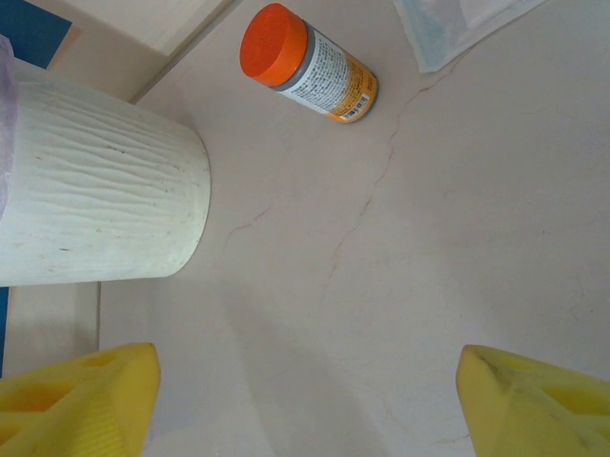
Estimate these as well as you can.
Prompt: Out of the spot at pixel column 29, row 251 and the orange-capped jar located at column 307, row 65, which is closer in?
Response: orange-capped jar located at column 307, row 65

